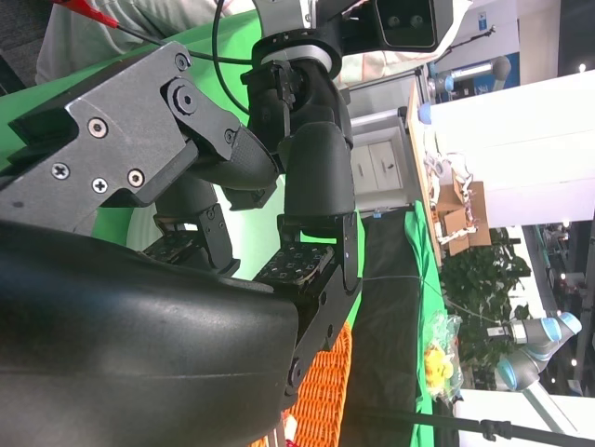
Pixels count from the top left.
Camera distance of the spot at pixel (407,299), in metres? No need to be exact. Approx. 1.11 metres.
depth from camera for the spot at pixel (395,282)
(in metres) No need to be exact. Approx. 1.17 metres.
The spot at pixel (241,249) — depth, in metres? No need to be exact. Approx. 0.45 metres.
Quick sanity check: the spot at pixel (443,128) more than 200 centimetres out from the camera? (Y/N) Y.
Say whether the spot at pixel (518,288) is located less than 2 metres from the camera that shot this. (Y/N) N.
